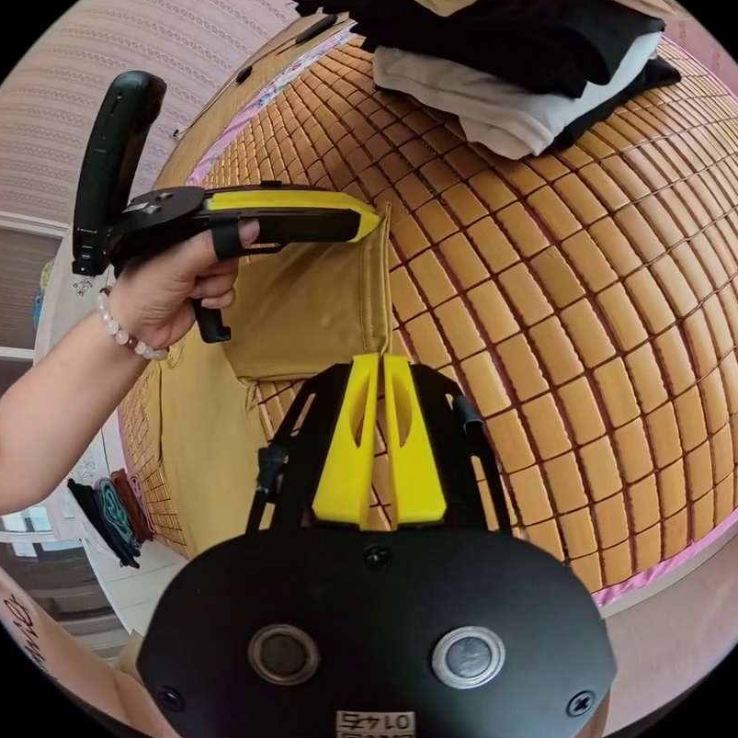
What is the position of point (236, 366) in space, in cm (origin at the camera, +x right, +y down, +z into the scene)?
(-15.7, -0.2, 28.4)

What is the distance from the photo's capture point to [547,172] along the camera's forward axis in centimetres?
12.3

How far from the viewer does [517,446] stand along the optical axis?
0.141 metres

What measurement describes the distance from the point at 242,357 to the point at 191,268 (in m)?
0.159

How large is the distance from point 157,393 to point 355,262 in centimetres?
57.7

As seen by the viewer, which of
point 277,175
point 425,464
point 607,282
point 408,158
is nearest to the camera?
point 425,464

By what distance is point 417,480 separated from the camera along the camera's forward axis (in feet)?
0.219

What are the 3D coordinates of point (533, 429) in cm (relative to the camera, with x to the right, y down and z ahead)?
(10.0, 3.8, 13.6)

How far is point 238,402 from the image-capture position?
0.288 meters

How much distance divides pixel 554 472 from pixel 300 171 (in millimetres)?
383

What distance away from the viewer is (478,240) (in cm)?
15.3

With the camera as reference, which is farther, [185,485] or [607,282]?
[185,485]

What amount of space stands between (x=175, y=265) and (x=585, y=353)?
0.828 feet

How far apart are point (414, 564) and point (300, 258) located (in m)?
0.254

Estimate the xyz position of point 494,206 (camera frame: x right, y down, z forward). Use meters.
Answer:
(0.087, -0.113, 0.146)

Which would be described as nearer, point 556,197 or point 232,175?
point 556,197

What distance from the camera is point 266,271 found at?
262 millimetres

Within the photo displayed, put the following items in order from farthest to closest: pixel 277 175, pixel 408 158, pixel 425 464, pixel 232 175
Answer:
1. pixel 232 175
2. pixel 277 175
3. pixel 408 158
4. pixel 425 464

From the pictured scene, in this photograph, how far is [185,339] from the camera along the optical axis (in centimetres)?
39.5

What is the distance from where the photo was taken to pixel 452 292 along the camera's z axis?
163 millimetres

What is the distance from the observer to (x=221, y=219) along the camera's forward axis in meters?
0.120

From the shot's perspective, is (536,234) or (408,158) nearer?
(536,234)

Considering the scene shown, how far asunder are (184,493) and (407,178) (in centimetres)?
61.9
